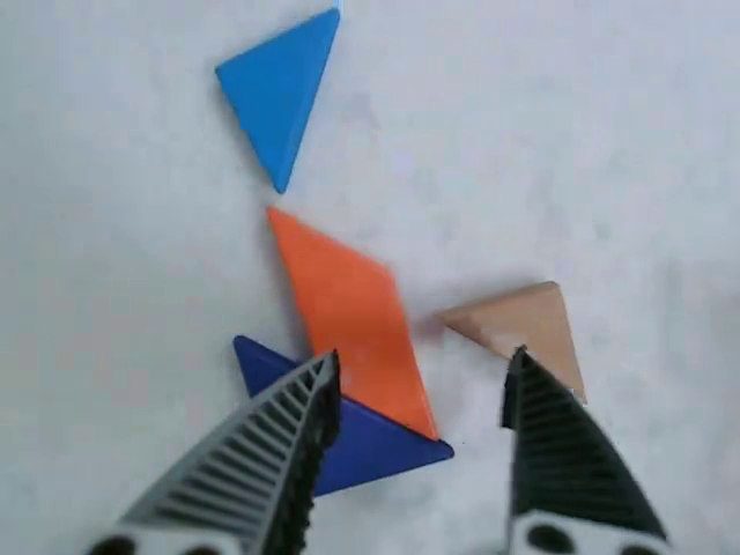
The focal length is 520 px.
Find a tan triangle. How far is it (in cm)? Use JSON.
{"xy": [526, 324], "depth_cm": 13.8}
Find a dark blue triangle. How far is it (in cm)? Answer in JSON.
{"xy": [370, 445], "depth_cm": 14.2}
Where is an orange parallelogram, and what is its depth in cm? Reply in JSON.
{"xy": [347, 312], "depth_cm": 13.8}
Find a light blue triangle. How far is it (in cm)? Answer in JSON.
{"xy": [283, 87], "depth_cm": 12.7}
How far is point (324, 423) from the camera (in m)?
0.112
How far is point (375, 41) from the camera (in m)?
0.134
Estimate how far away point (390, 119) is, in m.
0.137
